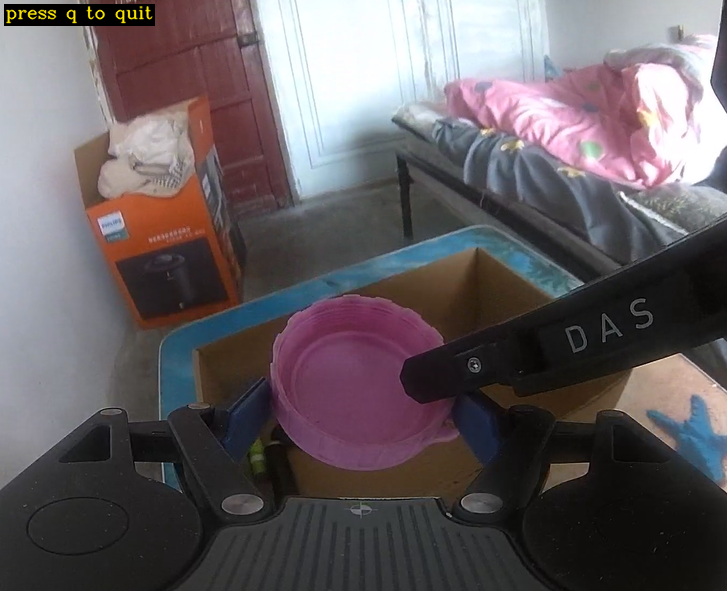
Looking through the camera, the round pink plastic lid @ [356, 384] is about 15.2 centimetres away.
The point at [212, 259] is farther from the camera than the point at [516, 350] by 115.2 centimetres.
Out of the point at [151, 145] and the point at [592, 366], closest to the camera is the point at [592, 366].
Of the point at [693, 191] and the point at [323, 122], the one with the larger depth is the point at [323, 122].
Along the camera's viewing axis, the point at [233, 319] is 53.5 centimetres out.
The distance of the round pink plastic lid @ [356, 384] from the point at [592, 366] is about 9.4 centimetres.
